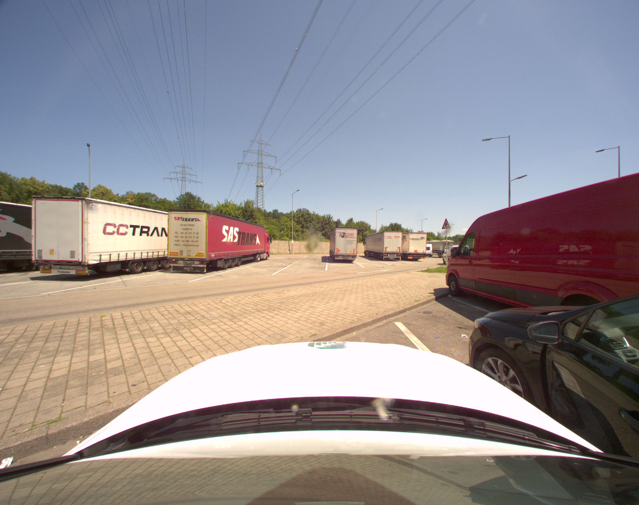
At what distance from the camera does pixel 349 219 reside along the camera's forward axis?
7009 centimetres

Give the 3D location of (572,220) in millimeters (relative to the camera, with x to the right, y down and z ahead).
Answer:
(4054, -486, 3894)

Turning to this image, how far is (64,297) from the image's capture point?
8285 millimetres

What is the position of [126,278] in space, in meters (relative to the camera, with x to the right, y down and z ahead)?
(-10.77, 1.47, 13.03)

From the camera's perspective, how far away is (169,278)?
13148 millimetres

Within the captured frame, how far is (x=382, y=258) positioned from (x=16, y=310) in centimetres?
3619

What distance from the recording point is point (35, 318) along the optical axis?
5379 mm

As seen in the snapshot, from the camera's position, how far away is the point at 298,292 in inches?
311

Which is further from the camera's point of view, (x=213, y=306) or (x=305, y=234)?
(x=305, y=234)

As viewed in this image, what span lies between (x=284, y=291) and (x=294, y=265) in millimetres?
15288

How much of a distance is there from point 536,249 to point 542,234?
0.28 metres

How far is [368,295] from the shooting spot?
25.0ft

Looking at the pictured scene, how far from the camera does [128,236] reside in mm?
13848

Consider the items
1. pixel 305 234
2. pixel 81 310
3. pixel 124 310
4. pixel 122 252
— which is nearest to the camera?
pixel 124 310

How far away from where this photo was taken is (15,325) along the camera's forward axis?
4.90m

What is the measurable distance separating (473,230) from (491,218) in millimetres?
885

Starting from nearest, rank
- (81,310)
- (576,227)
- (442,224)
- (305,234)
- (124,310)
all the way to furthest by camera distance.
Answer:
(576,227)
(124,310)
(81,310)
(442,224)
(305,234)

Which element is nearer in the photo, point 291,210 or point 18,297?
point 18,297

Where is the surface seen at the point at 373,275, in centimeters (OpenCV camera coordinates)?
(295, 143, 1429)

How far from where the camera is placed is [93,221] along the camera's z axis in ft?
38.7

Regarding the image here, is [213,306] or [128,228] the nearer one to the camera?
[213,306]

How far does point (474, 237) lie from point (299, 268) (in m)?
14.8

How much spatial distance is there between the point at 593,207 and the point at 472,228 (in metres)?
3.41
